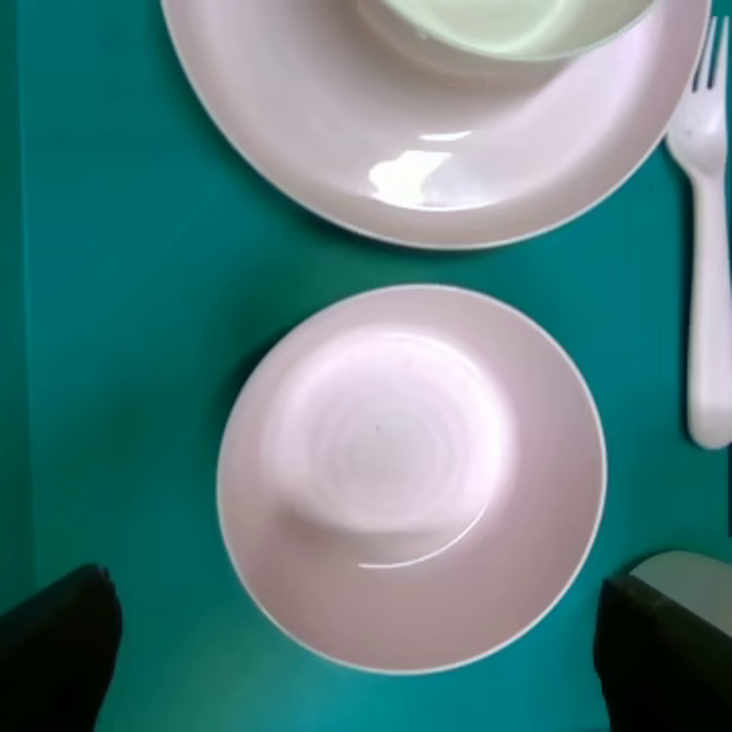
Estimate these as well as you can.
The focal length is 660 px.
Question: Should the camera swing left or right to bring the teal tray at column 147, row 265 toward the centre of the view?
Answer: Left

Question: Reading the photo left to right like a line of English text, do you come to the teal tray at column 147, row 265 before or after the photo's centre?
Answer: Before

